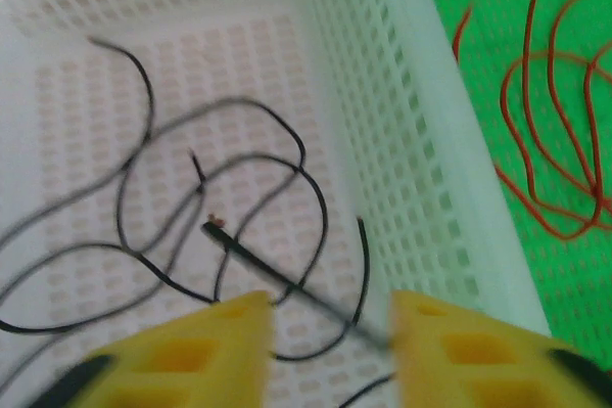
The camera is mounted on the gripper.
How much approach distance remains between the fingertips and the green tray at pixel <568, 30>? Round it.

0.21 m.

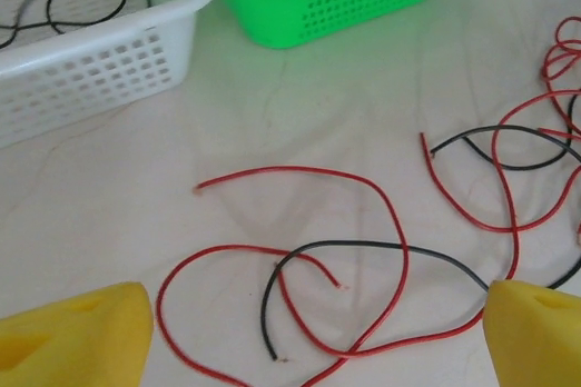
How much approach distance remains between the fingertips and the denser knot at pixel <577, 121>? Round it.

0.25 m.

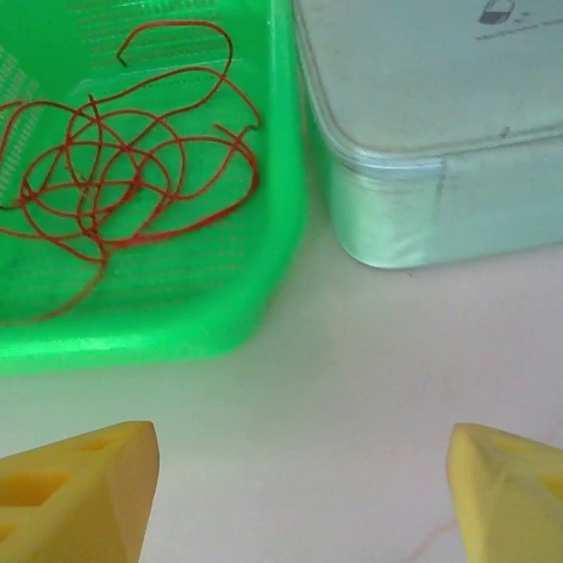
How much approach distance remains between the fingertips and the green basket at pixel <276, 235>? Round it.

0.11 m.

